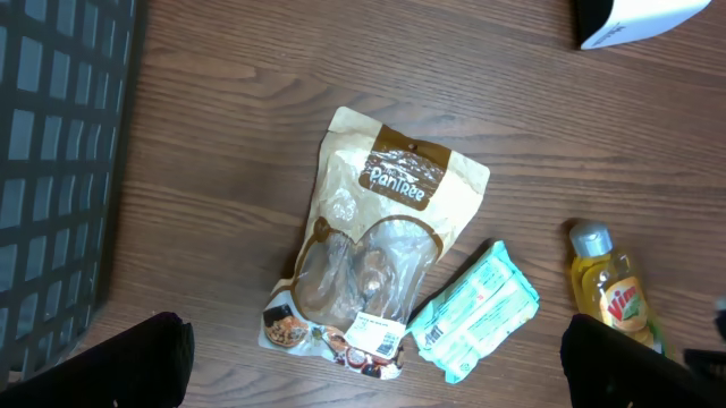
Input: Is it wrong to say the teal packet @ (467,321) isn't to the left of the grey cap @ (591,239)?
a: yes b: no
Output: a
Input: Would someone who claims the grey cap @ (591,239) lies left of the image centre be mistaken?
a: yes b: no
Output: a
Input: To put the teal packet @ (467,321) on the opposite side of the bottle @ (610,299) in the camera's view, should it be moved right or left?
a: right b: left
Output: a
Input: Which side of centre would the bottle @ (610,299) appear on in a copy of this photo wrongly mirrored left-to-right twice, left or right?
a: left b: right
Output: b
